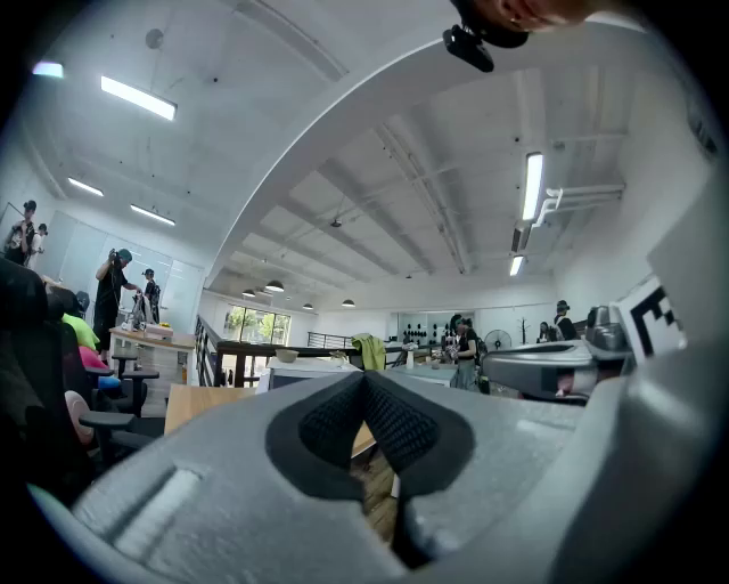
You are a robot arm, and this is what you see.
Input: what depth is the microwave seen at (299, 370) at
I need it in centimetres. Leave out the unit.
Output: 64
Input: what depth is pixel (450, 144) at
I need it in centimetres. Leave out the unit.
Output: 163
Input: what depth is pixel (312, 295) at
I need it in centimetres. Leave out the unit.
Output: 654
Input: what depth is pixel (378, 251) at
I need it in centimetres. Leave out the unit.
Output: 483
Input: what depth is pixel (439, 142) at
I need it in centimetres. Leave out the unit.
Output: 164
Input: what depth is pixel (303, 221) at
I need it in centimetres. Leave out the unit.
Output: 365
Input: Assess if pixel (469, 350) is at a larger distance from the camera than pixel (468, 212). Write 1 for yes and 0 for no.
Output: 0
